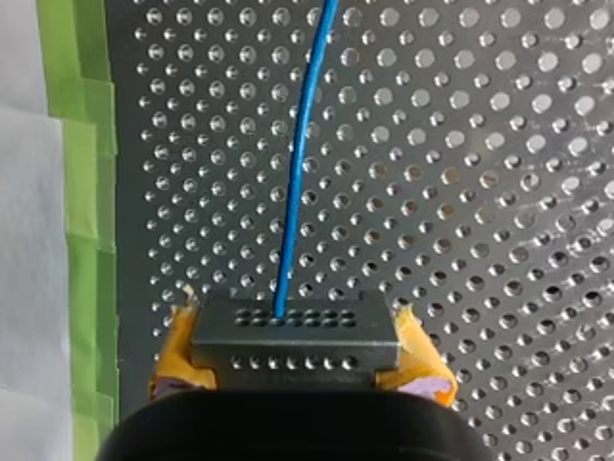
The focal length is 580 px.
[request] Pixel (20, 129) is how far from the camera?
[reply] 15.7 in
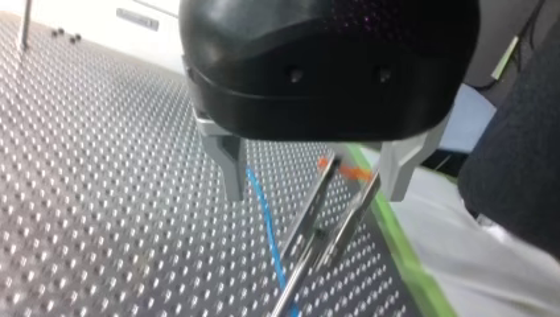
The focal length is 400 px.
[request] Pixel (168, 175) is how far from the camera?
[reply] 17.6 in
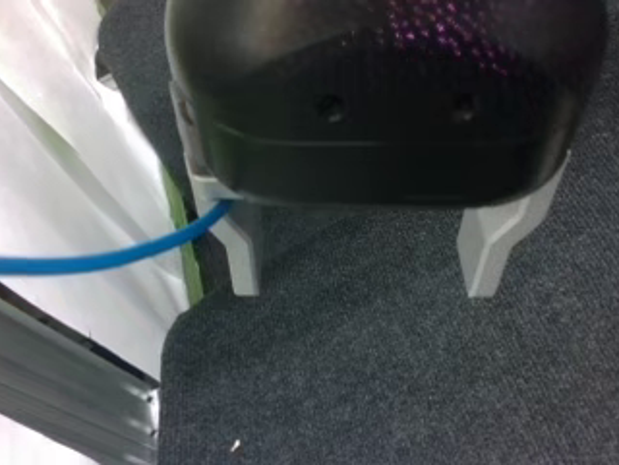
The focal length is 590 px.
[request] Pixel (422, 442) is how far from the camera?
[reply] 16.6 in
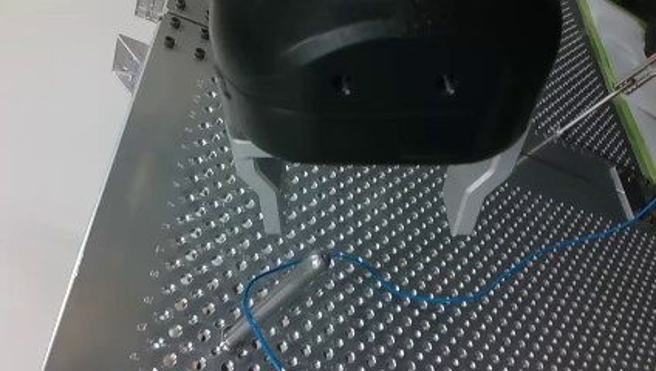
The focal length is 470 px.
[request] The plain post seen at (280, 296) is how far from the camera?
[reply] 10.4 in
